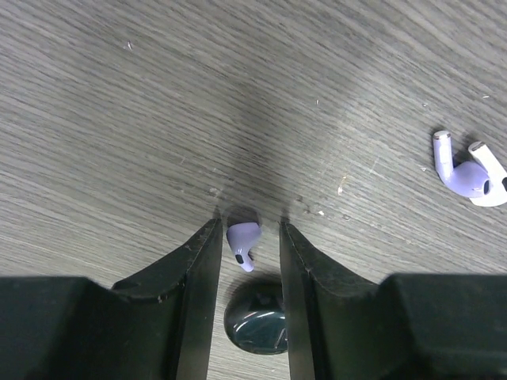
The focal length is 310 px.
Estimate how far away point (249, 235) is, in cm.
14.4
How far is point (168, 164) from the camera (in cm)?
13.2
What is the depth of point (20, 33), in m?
0.104
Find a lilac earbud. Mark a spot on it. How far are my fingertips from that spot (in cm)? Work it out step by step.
Where the fingertips would meet: at (248, 226), depth: about 14.9 cm
Lilac earbud: at (467, 180), depth: about 12.4 cm
Forward = object depth - fingertip depth = 12.4 - 14.9 = -2.5 cm
Right of the fingertips: about 8.9 cm
Down from the fingertips: about -2.2 cm
Total distance = sqrt(forward^2 + right^2 + down^2) = sqrt((-2.5)^2 + 8.9^2 + (-2.2)^2) = 9.5 cm
